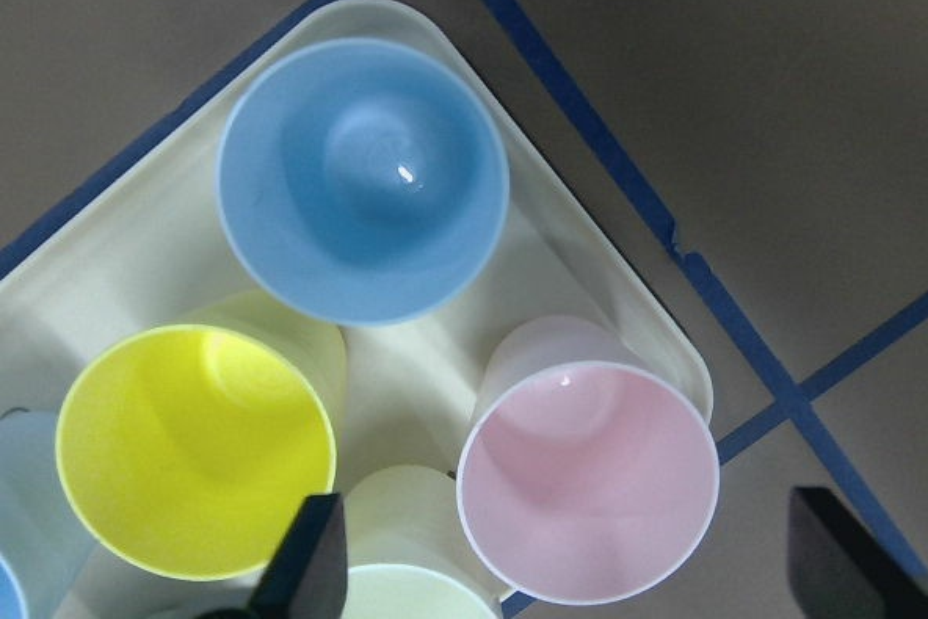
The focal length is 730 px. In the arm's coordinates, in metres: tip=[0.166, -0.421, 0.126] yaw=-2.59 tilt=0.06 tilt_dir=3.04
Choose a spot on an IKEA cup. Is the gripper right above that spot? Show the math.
IKEA cup: at (587, 474)
Going straight down, the gripper lands at: (523, 341)
Offset right in the picture ≈ 0.022 m
Offset up in the picture ≈ -0.046 m
Picture right, in the arm's axes = (cos(yaw), sin(yaw)) = (cos(-2.59), sin(-2.59)) = (-0.852, -0.524)
Picture up, in the arm's axes = (-sin(yaw), cos(yaw)) = (0.524, -0.852)
Move = offset right × picture right + offset up × picture up = 0.022 × (-0.852, -0.524) + (-0.046) × (0.524, -0.852) = (-0.043, 0.028) m
New position = tip + move = (0.166, -0.421) + (-0.043, 0.028) = (0.123, -0.393) m
Length of the move = √((-0.043)² + 0.028²) = 0.051 m
Lined up (within 0.02 m)? 0.051 ≥ 0.02, so no
